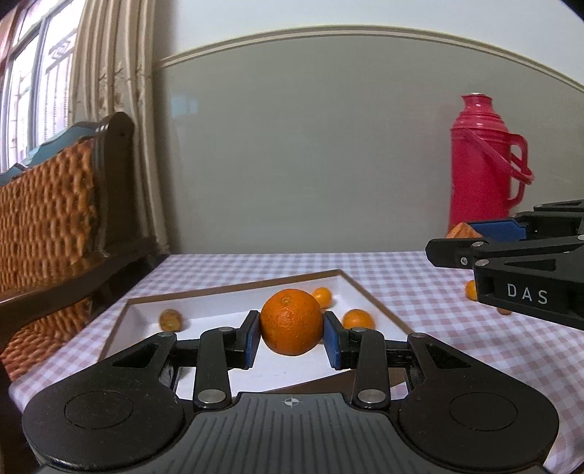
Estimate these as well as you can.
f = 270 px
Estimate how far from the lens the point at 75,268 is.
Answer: Roughly 41.6 centimeters.
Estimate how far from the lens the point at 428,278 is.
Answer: Roughly 46.6 centimeters.
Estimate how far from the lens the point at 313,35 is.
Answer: Roughly 50.8 centimeters.
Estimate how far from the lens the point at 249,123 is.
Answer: Roughly 60.3 centimeters.
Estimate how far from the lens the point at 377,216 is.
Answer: Roughly 63.2 centimeters.
